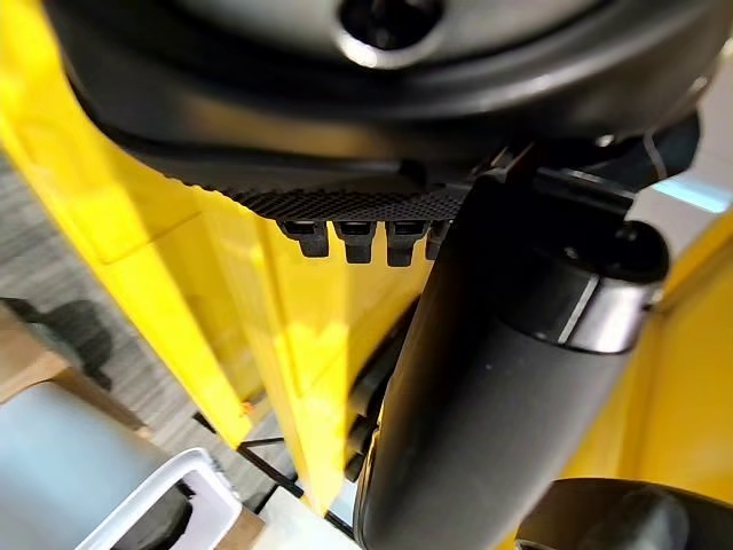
distance camera to the spot at pixel (x=30, y=213): 0.60 m
viewer distance to the spot at pixel (x=472, y=360): 0.06 m
excess range of the spot at pixel (x=124, y=386) relative to the spot at pixel (x=609, y=385): 0.85 m
which nearer the spot at pixel (x=138, y=284) or the spot at pixel (x=119, y=509): the spot at pixel (x=119, y=509)
the spot at pixel (x=309, y=205) distance from viewpoint: 0.09 m
